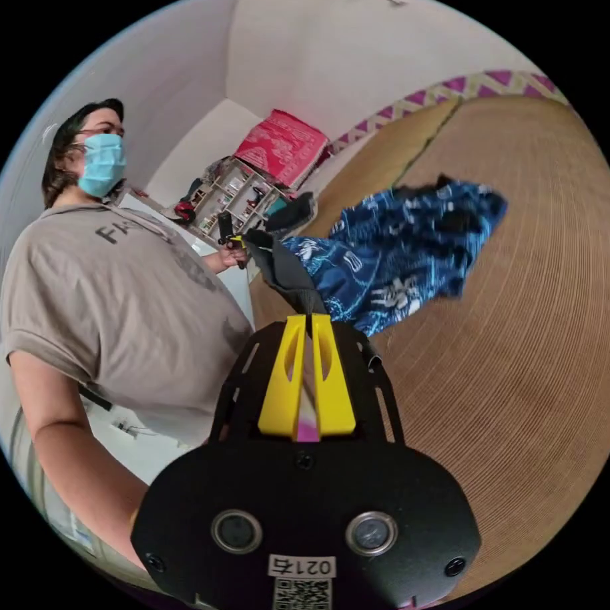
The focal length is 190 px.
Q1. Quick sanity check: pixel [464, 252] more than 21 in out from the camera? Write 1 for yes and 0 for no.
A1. 0

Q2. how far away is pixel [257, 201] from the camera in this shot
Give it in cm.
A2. 238 cm

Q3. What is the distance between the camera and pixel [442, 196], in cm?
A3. 35 cm

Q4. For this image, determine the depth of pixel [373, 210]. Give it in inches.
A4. 21 in

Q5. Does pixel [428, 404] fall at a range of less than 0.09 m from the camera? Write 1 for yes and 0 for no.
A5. 0

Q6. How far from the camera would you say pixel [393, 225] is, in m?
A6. 0.43 m

